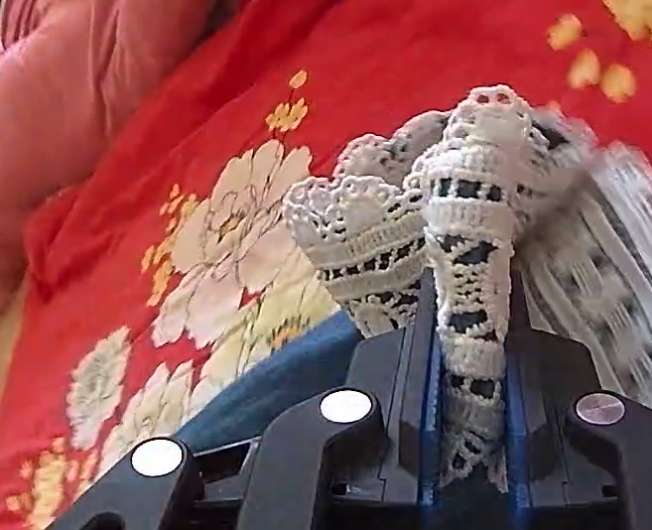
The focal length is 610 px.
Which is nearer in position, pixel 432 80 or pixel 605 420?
pixel 605 420

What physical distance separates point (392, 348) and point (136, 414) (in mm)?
352

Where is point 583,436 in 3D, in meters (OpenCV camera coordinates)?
(0.033, 0.025, 0.075)

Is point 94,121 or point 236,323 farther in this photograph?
point 94,121

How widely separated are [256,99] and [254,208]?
135mm

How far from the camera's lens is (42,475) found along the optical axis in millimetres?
499

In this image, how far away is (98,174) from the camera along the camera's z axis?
2.108 feet

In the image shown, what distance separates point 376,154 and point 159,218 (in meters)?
0.439

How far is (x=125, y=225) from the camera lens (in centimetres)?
62.1

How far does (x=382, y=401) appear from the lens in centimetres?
9.0

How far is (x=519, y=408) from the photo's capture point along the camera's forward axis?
0.278ft

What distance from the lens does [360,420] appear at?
0.082m

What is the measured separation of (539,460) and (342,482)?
0.085 feet

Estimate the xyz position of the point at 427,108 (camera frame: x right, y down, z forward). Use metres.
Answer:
(0.055, -0.085, 0.321)

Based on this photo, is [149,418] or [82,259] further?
[82,259]

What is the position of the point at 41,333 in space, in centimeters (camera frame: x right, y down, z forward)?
(-34.3, 9.5, 67.1)

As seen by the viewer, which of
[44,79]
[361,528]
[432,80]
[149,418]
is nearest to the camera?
[361,528]

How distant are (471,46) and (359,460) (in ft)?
0.930

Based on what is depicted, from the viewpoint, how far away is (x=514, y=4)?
0.288 metres

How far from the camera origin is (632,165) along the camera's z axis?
0.566ft

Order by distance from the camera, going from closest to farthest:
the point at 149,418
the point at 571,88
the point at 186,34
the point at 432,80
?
the point at 571,88 < the point at 432,80 < the point at 149,418 < the point at 186,34

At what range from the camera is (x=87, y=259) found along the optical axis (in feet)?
2.143
